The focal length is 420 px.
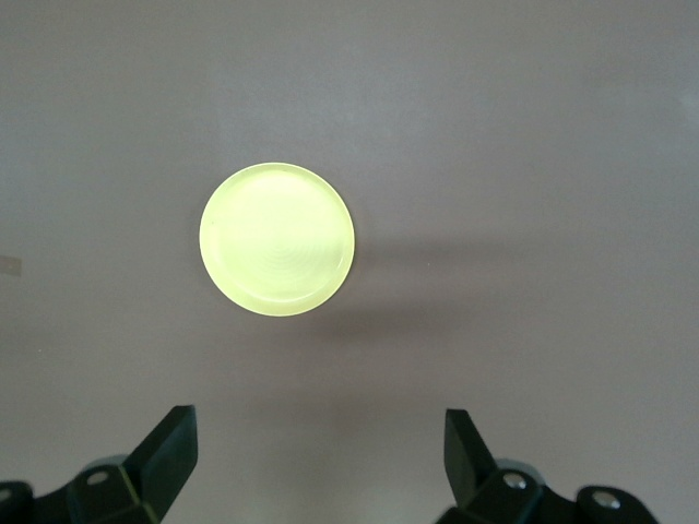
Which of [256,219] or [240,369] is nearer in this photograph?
[256,219]

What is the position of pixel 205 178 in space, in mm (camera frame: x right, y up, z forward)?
(-178, 104, 513)

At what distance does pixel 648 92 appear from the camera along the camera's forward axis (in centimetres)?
49.3

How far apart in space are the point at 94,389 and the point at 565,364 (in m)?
0.629

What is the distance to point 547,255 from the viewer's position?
530 mm

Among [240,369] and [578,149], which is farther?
[240,369]

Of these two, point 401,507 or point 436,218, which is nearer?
point 436,218

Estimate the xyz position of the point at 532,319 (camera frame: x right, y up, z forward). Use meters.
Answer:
(0.233, -0.072, 0.545)

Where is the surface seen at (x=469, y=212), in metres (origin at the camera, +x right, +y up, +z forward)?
(0.144, 0.063, 0.520)

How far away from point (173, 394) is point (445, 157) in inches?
18.45

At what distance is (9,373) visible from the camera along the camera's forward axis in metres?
0.558

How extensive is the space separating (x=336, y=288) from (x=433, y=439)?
25.1 cm

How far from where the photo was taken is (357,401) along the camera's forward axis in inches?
22.28

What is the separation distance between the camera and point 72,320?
546mm

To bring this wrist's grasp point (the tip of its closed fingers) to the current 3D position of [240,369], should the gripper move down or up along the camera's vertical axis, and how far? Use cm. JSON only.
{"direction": "down", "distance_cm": 8.0}

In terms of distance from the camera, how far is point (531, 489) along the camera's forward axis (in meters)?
0.100

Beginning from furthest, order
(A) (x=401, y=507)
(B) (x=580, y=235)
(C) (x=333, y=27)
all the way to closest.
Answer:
1. (A) (x=401, y=507)
2. (B) (x=580, y=235)
3. (C) (x=333, y=27)

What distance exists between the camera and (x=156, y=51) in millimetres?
486

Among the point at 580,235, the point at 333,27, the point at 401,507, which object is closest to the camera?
the point at 333,27

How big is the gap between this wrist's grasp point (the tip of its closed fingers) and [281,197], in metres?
0.386

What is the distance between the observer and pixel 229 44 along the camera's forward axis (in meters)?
0.485

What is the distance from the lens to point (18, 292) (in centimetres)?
53.8

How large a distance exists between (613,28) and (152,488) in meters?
0.608

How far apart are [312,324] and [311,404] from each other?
0.368 feet

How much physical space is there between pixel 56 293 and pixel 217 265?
8.56 inches

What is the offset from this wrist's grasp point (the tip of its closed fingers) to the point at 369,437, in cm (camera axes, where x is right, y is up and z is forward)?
(3.5, -17.7, 41.2)

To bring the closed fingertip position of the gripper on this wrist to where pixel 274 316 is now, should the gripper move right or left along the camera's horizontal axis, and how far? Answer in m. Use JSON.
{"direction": "left", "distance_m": 0.089}
